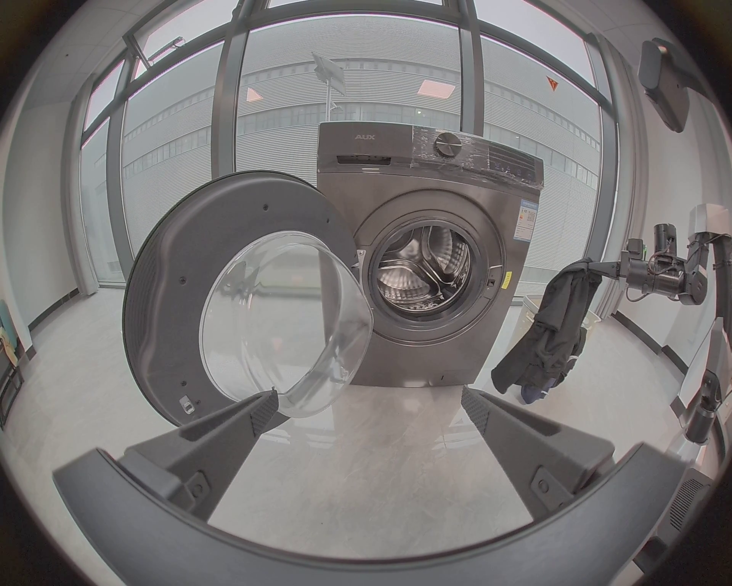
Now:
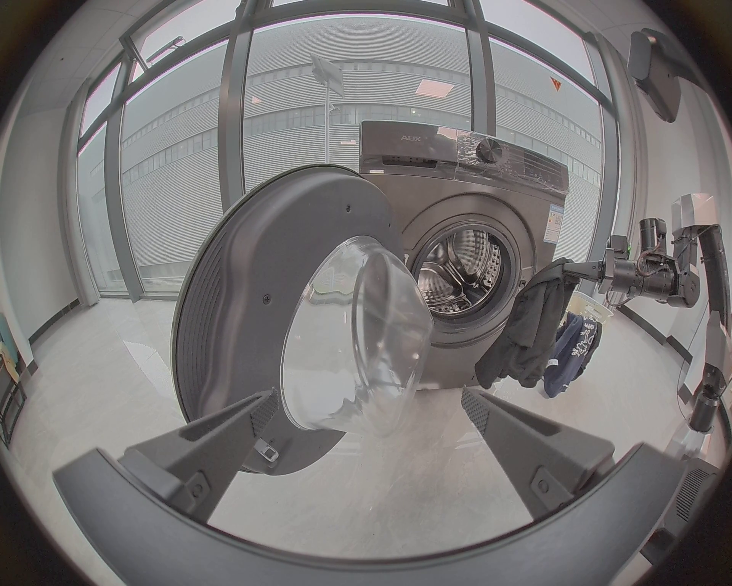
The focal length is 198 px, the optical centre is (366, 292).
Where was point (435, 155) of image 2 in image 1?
[392, 152]
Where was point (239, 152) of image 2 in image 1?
[232, 149]
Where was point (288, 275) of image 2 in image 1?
[202, 263]
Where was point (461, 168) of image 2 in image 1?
[417, 163]
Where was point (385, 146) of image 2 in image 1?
[341, 146]
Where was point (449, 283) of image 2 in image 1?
[425, 282]
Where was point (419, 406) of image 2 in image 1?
[385, 402]
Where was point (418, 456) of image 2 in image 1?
[376, 451]
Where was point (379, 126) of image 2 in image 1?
[334, 126]
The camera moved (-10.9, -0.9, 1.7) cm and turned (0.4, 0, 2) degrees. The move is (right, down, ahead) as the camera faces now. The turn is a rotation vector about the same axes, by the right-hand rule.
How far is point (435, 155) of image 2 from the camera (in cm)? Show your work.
Same point in image 1: (392, 152)
Lens distortion: too large to triangulate
Depth by eye ~ 35.9 cm
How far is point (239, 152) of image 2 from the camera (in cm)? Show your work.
Same point in image 1: (232, 149)
Lens distortion: too large to triangulate
Depth by eye ~ 90.9 cm
